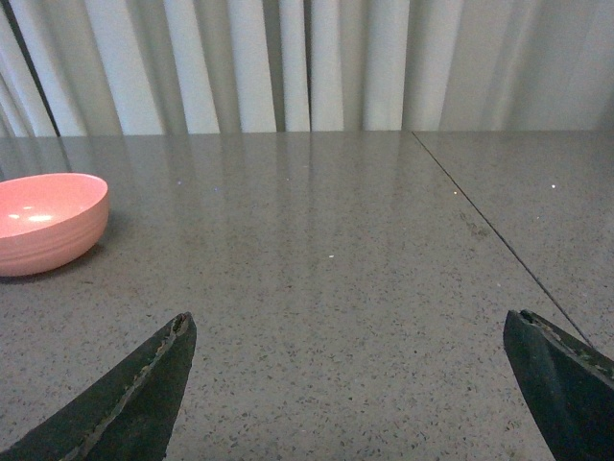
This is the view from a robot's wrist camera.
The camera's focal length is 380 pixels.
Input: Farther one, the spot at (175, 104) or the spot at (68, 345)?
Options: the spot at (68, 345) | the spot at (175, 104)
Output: the spot at (175, 104)
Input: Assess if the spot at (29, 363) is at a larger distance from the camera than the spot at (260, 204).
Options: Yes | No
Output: No
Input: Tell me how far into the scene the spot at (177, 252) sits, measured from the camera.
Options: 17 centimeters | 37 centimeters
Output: 37 centimeters
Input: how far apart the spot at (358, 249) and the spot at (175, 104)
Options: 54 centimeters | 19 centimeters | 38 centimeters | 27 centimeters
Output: 54 centimeters
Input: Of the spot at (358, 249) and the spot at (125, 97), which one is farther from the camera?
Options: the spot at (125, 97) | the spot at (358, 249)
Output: the spot at (125, 97)
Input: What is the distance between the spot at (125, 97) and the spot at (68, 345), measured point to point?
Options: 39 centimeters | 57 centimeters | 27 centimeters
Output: 57 centimeters
